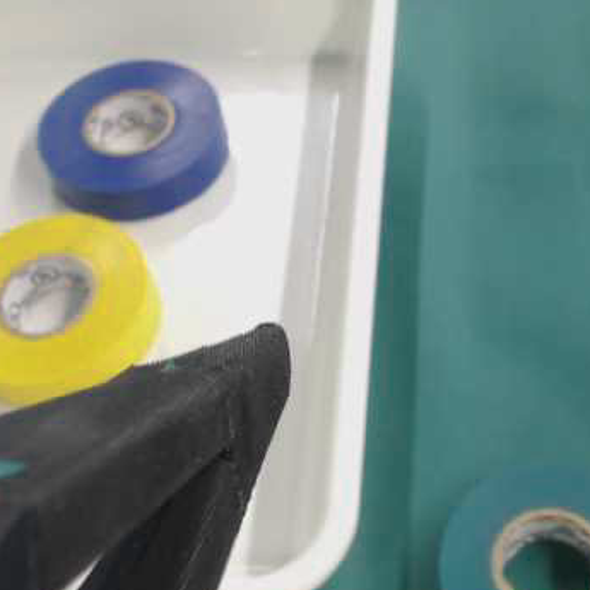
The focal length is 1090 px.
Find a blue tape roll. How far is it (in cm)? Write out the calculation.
Position in the image: (130, 139)
Edges: (46, 162), (221, 118)
Apparent size = √((221 − 46)² + (162 − 118)²) = 180 px
Actual size ≈ 7.2 cm
Distance from the camera = focal length × actual size ÷ apparent size = 1090 × 7.2 ÷ 180 = 43.6 cm
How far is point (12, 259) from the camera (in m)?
0.413
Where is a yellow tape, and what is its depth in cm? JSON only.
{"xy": [74, 259], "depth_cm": 41.2}
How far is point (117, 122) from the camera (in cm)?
46.4
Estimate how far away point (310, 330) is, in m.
0.417
